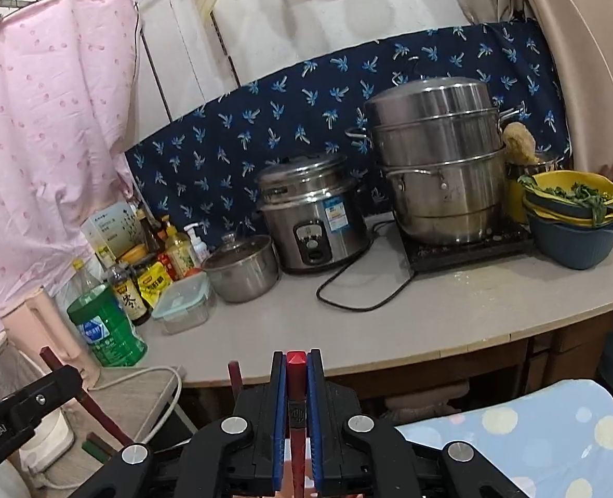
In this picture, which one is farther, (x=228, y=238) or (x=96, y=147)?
(x=96, y=147)

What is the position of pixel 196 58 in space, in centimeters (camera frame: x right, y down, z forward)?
(-37.6, -68.4, 94.8)

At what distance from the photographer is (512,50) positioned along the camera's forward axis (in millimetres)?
652

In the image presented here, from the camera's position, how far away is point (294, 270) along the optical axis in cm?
79.6

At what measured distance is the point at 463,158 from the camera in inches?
20.46

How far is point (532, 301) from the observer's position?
1.455 feet

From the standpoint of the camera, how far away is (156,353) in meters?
0.65

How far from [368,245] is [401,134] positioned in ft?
1.10

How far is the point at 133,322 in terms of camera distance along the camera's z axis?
0.81 m

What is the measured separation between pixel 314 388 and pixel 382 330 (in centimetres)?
45.0

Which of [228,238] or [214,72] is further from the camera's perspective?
[214,72]

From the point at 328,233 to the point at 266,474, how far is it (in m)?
0.68

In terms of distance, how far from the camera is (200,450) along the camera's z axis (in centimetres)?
5.9

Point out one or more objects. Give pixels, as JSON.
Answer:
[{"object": "brighter red chopstick", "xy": [295, 359]}, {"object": "blue planet-print cloth", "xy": [555, 463]}]

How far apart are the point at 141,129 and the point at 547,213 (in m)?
1.29

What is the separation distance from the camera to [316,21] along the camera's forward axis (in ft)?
2.82

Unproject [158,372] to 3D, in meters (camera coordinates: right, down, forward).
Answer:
(-0.281, 0.229, 0.531)
